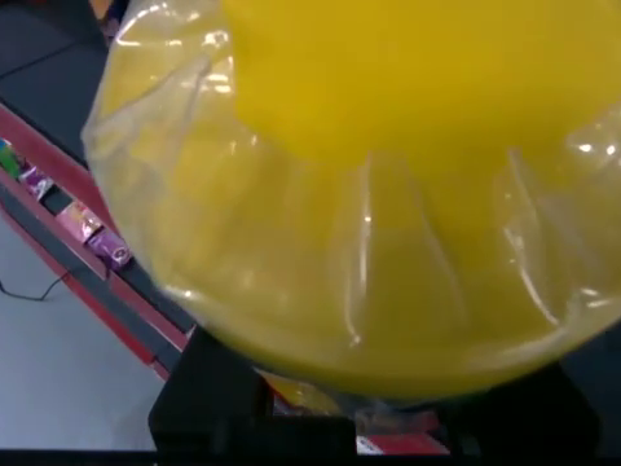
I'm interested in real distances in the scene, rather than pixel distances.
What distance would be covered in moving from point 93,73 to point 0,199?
49.15 inches

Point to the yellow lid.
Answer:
(421, 168)

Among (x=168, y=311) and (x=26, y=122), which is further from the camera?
(x=168, y=311)

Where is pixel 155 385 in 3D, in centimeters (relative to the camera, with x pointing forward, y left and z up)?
(118.5, 43.0, -42.3)

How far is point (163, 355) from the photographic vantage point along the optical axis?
113.8 cm

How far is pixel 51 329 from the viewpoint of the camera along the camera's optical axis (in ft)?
4.250

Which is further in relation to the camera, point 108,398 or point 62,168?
point 108,398

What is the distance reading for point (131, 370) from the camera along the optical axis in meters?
1.206

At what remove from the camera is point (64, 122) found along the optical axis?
47.4 cm

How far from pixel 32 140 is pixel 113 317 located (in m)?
0.856

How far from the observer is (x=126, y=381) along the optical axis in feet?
3.915

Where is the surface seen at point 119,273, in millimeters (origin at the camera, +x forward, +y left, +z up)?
(828, 371, -79)

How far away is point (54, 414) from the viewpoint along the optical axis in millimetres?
1166

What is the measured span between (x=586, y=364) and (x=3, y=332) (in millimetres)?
1530

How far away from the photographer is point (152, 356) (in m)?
1.148

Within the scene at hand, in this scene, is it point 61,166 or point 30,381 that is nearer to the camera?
point 61,166

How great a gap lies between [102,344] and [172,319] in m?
0.636

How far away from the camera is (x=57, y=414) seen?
1.165 meters
